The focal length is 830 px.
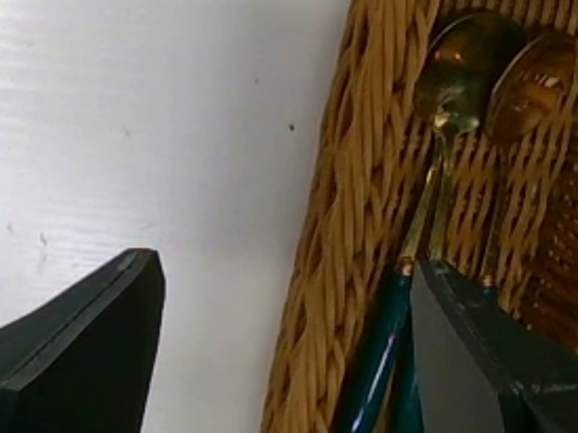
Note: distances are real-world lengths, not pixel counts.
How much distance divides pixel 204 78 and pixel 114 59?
0.03m

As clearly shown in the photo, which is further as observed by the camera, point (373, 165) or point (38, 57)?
point (38, 57)

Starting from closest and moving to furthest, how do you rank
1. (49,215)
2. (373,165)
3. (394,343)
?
(373,165) → (49,215) → (394,343)

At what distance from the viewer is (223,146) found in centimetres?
29.6

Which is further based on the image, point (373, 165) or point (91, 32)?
point (91, 32)

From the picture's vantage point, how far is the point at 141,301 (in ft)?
0.47

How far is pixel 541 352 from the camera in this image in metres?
0.10

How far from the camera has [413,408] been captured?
33.3 cm

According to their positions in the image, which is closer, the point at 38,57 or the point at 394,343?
the point at 38,57

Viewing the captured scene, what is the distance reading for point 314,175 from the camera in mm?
302

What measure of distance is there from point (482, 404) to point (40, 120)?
22.3cm

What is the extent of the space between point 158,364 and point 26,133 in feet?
0.34

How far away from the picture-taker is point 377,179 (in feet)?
0.83

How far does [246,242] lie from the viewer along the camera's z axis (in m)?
0.31

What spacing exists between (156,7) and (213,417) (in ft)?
0.54

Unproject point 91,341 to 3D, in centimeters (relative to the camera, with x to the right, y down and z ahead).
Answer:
(-2.6, 1.6, 11.1)

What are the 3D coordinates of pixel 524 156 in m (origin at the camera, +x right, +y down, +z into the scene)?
(0.091, -0.023, 0.315)

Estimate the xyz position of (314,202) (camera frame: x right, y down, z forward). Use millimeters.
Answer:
(9, -5, 301)

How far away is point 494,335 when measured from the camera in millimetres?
103

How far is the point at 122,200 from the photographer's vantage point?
0.29m

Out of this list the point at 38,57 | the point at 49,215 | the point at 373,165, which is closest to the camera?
the point at 373,165

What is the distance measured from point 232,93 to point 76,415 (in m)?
0.20

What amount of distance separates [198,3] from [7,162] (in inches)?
3.32
